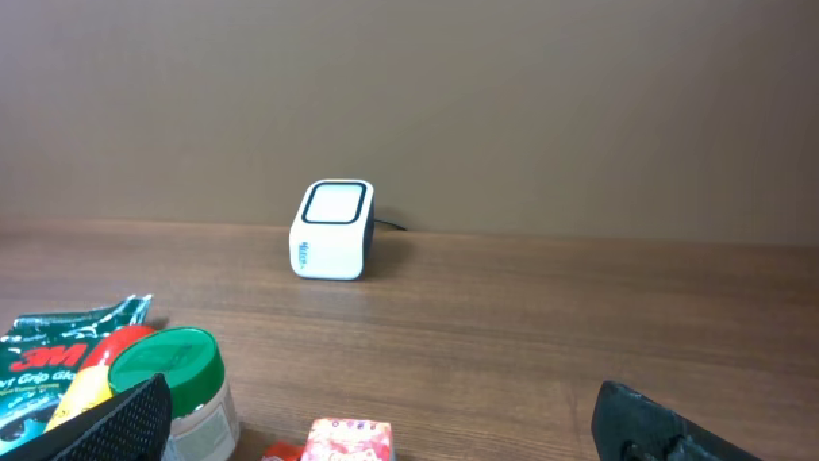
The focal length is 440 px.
The translation of the white barcode scanner near (x=334, y=223) that puts it where the bottle near (x=87, y=392) is, in camera coordinates, is 5.4 inches left, 4.7 inches down and 9.2 inches back.
The side of the image the white barcode scanner must move toward to reach the green lid is the left.
the depth move for the green lid to reach the white barcode scanner, relative to the camera, is farther
Looking at the image, the green lid is positioned relative to the white barcode scanner in this vertical direction: down.
